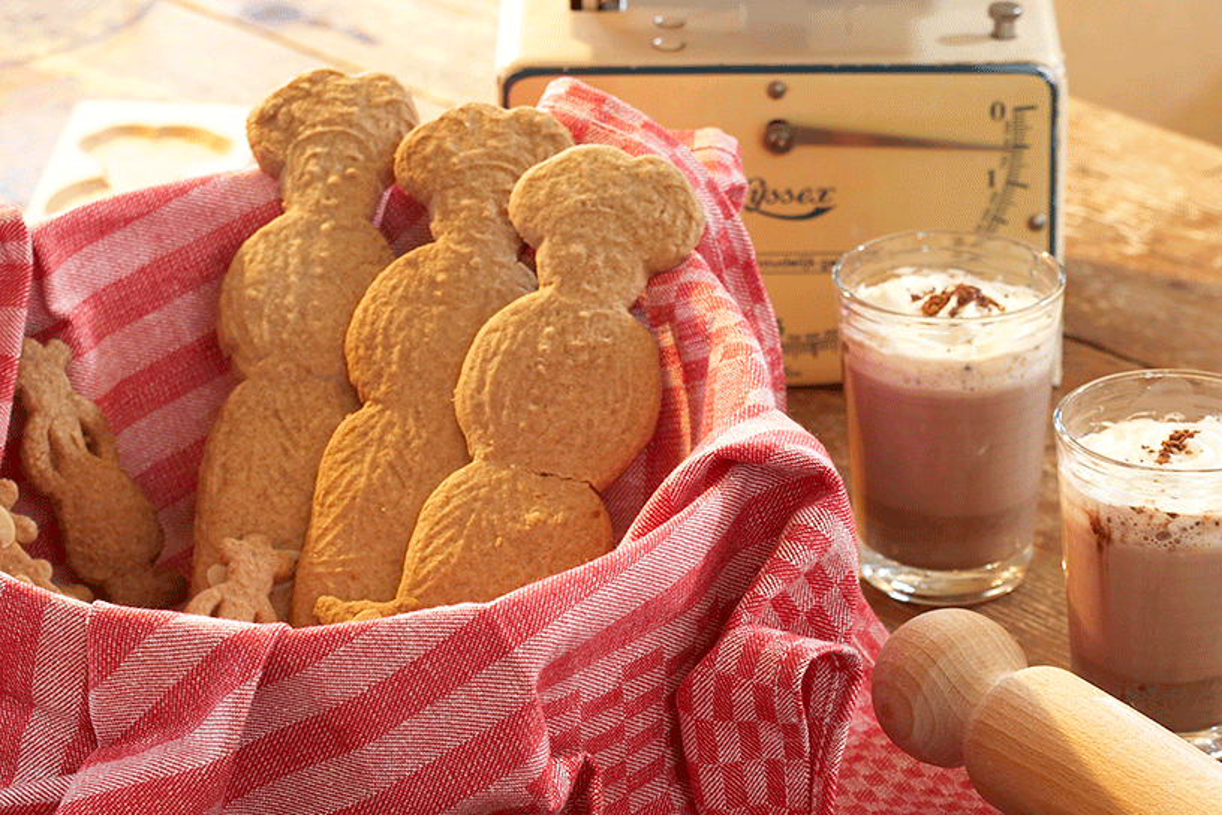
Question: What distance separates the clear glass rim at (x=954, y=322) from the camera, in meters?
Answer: Roughly 0.576 m

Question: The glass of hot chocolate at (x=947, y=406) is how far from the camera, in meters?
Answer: Roughly 0.585 m

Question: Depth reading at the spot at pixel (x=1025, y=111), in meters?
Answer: Roughly 0.671 m

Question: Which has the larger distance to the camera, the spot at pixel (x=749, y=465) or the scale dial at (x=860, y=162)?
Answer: The scale dial at (x=860, y=162)

